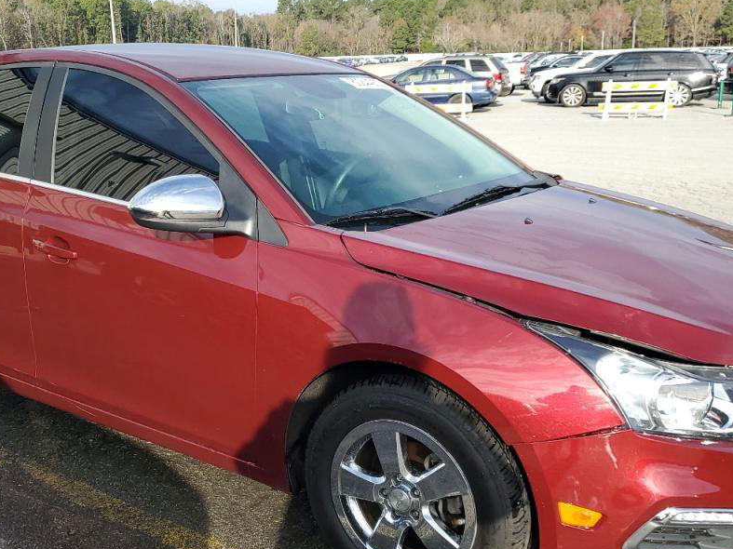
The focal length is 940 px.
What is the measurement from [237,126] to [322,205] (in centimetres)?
47

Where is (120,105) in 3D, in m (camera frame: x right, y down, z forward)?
(-0.96, -0.66, 3.65)

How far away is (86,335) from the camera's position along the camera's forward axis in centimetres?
362

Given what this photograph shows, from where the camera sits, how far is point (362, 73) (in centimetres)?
457

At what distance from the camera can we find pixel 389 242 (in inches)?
119

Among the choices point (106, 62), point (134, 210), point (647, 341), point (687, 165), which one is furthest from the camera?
point (687, 165)

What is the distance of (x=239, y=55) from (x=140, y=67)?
69cm

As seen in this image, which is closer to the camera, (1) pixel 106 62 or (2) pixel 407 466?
(2) pixel 407 466

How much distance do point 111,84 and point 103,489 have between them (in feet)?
5.49

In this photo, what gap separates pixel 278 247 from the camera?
10.2ft

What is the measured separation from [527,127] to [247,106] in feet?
66.4

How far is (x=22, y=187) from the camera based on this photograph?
12.4 ft

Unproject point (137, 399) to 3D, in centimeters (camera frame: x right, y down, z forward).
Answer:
(-88, 48, 353)

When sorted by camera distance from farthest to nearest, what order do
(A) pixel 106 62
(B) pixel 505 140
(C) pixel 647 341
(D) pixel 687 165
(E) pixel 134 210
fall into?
1. (B) pixel 505 140
2. (D) pixel 687 165
3. (A) pixel 106 62
4. (E) pixel 134 210
5. (C) pixel 647 341

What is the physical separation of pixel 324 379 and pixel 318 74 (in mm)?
1705

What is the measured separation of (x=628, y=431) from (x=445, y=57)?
37644 millimetres

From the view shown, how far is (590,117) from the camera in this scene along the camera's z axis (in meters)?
26.4

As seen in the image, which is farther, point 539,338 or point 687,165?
point 687,165

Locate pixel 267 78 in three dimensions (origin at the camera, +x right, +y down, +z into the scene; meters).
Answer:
(-0.42, -0.82, 3.95)

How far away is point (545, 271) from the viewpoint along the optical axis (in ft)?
9.55

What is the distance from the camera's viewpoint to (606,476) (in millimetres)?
2570

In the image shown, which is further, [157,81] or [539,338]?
[157,81]

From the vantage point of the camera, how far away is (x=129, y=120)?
362 cm
